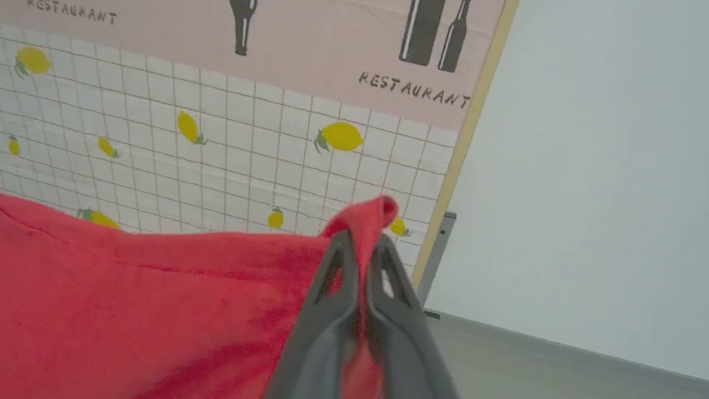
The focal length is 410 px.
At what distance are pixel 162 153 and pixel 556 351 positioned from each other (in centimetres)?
102.1

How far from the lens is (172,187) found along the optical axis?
0.815 m

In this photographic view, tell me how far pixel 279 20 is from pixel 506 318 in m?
0.839

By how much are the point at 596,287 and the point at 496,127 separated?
0.452 metres

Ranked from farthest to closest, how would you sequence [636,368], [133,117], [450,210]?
[636,368], [450,210], [133,117]

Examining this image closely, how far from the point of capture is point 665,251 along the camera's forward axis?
85.1 centimetres

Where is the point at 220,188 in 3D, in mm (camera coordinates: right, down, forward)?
(-259, -21, 797)

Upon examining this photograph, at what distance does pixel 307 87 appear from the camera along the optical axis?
0.671m

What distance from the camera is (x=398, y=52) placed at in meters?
0.623

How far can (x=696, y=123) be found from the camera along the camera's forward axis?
2.368 feet

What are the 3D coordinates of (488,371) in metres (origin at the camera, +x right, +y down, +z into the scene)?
(0.322, 0.412, 0.982)

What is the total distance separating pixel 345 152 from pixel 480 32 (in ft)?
0.913

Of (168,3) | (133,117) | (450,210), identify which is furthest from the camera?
(450,210)

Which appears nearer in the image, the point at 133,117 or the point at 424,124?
the point at 424,124

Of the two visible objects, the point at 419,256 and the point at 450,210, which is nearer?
the point at 419,256

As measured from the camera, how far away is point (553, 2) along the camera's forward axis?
672mm

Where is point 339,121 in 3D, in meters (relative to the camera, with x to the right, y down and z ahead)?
(-0.024, -0.130, 0.689)

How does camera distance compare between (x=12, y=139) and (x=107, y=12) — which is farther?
(x=12, y=139)

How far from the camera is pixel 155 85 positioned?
0.714 meters

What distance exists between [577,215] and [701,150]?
234mm

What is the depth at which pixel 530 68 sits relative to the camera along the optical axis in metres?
0.726

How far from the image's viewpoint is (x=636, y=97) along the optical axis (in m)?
0.719

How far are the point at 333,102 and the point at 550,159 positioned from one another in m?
0.437
